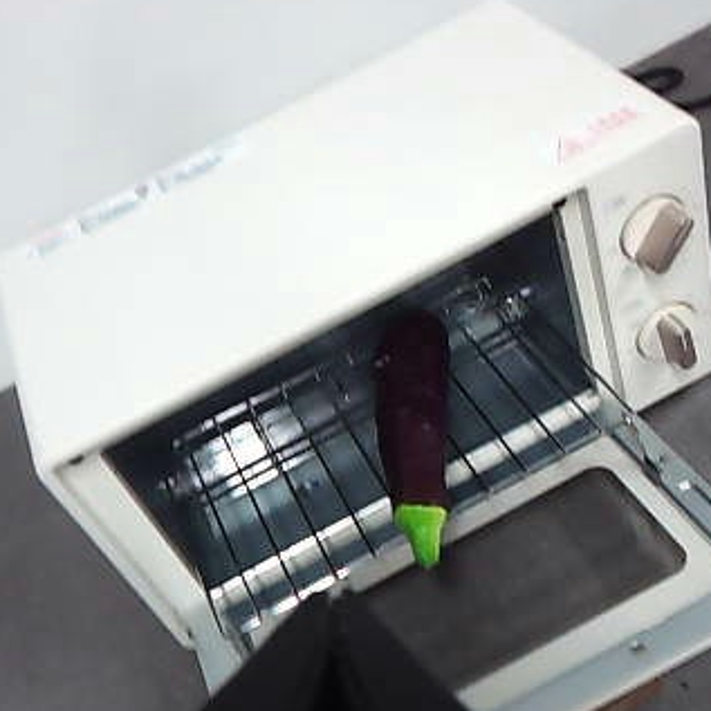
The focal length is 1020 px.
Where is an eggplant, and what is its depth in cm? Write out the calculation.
Position in the image: (413, 400)
Edge pixels: (377, 437), (447, 437)
Size in the image = 447 - 377 = 70 px
True size ≈ 3.7 cm
Distance from the camera = focal length * true size / size in the image = 1020 * 3.7 / 70 = 53.9 cm
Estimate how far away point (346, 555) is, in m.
0.597
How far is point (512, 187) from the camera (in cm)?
49.7
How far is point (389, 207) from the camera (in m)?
0.522
